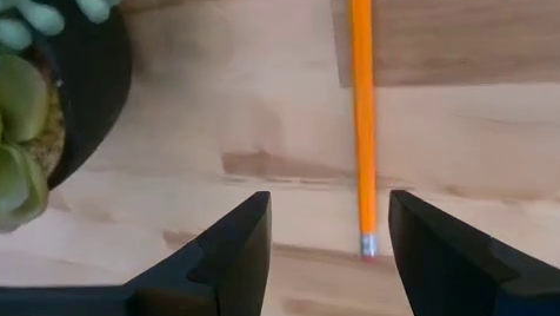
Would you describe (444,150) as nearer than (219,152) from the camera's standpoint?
Yes

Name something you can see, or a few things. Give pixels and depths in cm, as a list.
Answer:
- pencil [361,83]: 14.1 cm

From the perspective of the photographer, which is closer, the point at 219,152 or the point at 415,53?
the point at 415,53

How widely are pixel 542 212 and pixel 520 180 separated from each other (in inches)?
0.74

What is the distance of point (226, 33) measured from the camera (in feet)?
0.502

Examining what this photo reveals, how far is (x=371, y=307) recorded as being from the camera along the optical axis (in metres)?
0.212

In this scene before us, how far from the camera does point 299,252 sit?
20.8 centimetres

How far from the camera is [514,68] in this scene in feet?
0.410

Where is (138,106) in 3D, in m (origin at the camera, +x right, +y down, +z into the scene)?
(-0.069, -0.025, 0.189)

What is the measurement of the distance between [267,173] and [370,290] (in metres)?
0.086

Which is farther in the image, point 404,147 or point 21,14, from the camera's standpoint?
point 404,147

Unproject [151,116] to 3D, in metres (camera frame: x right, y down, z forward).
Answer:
(-0.063, -0.021, 0.189)

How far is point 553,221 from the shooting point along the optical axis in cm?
15.2

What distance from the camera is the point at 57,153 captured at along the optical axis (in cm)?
13.3

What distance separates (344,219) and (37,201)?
0.125 m

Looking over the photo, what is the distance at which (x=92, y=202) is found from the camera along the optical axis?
0.803 ft

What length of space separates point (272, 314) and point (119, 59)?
0.579ft

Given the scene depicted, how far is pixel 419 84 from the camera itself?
0.453 ft
